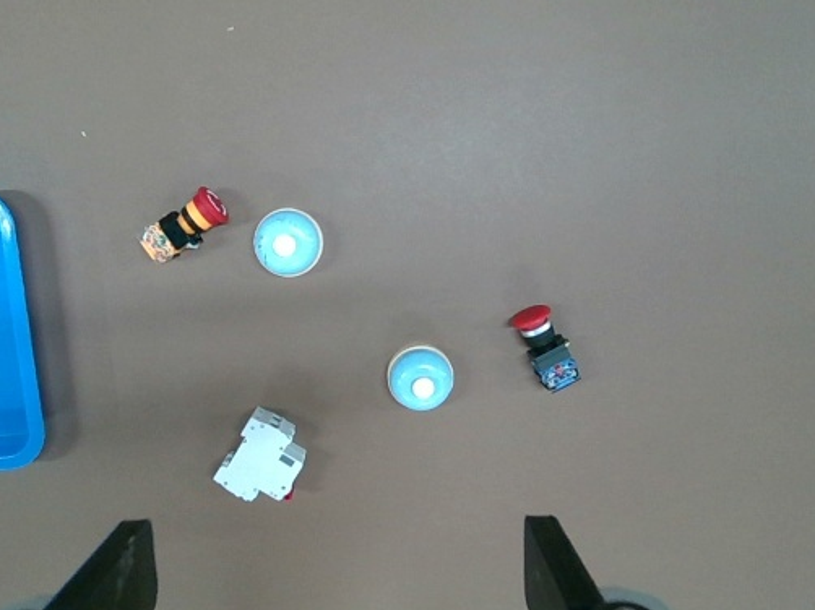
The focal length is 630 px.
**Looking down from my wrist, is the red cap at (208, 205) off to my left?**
Yes

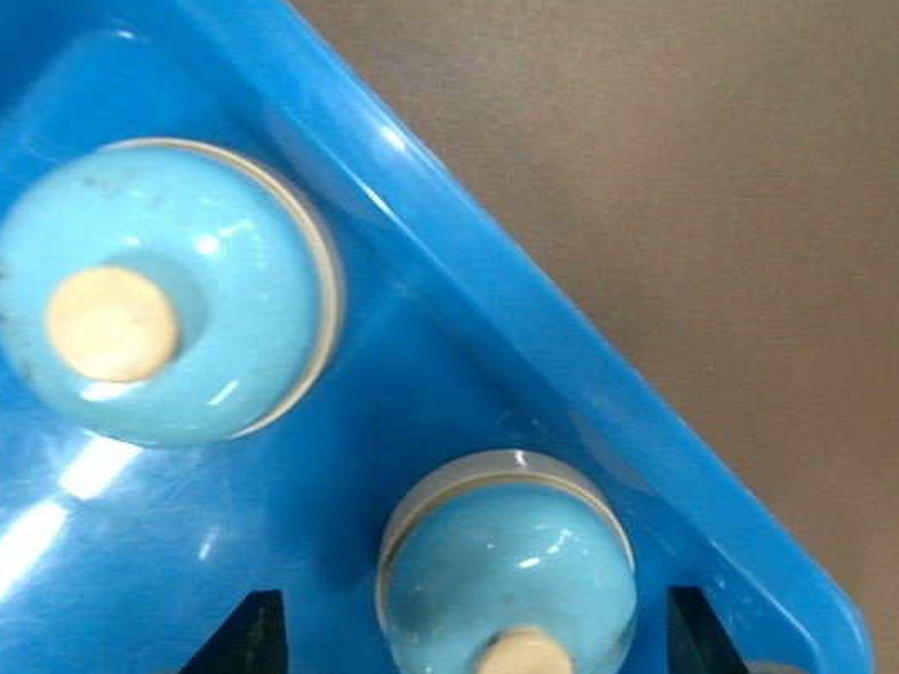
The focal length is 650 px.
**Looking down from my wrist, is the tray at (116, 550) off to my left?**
Yes

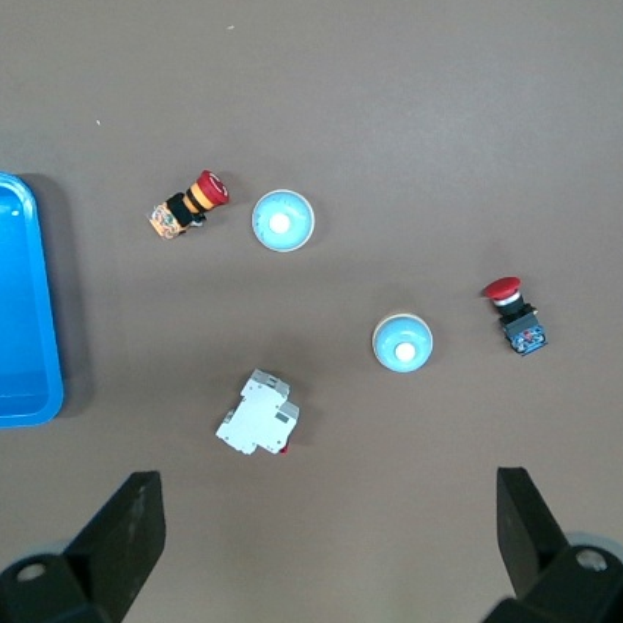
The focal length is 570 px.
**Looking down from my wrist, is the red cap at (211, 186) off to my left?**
Yes

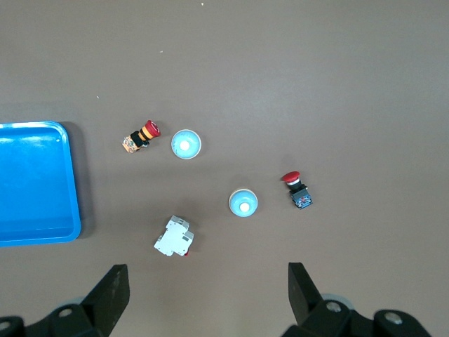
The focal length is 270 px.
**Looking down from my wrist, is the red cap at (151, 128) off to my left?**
Yes

